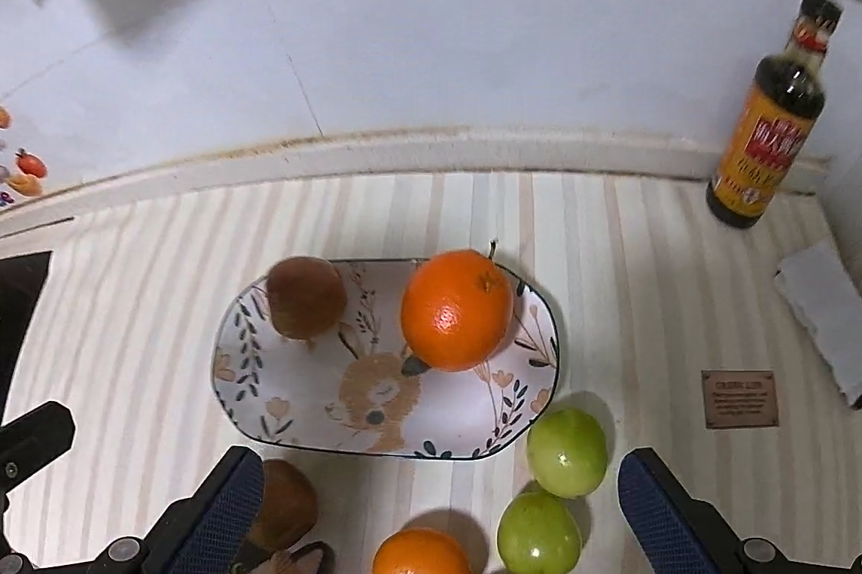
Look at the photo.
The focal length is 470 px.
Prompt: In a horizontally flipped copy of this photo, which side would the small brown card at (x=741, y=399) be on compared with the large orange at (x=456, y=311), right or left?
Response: left

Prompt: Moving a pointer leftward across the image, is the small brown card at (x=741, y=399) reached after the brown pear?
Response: no

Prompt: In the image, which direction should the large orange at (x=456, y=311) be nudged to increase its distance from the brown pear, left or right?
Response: right

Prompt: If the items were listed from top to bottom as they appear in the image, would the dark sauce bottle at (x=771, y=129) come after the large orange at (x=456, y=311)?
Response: no

